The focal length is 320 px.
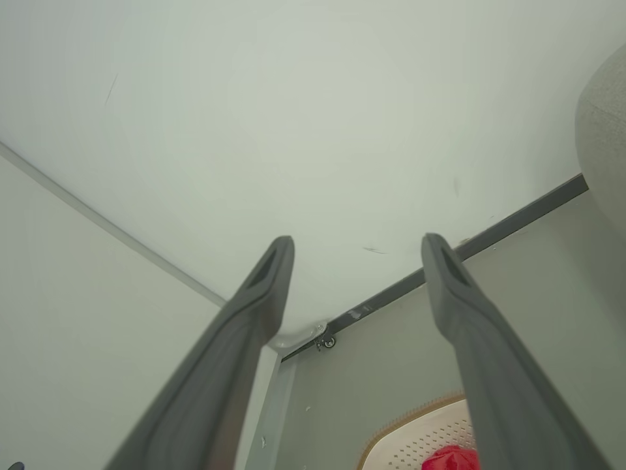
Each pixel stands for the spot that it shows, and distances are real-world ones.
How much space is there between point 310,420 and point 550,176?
84.8 centimetres

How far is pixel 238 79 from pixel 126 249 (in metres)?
0.603

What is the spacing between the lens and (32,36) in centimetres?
70.3

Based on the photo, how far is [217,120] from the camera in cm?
72.3

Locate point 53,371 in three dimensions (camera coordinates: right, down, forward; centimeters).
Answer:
(-54.7, 28.8, 69.5)

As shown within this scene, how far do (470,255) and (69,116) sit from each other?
1.008 metres

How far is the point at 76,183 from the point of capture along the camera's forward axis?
90.2 cm

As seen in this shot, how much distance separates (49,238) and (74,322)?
0.234 metres

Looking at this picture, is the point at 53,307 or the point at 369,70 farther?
the point at 53,307

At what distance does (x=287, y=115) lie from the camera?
2.249ft

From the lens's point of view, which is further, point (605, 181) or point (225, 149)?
point (225, 149)

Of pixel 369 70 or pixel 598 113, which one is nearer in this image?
pixel 598 113

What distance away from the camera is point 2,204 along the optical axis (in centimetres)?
83.3

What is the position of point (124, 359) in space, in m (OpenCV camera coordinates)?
(-0.450, 0.299, 0.789)

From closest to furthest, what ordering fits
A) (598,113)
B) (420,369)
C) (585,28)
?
(598,113) < (585,28) < (420,369)

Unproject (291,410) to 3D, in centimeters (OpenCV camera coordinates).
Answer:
(-6.7, 53.9, 96.3)

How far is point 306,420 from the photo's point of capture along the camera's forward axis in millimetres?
872

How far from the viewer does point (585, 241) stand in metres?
0.576

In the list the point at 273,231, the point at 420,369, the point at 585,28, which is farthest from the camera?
the point at 273,231

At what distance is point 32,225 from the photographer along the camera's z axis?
0.850 m

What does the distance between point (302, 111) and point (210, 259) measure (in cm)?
51.2

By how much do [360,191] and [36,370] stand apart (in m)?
0.784

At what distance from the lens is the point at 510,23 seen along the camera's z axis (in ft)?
1.704
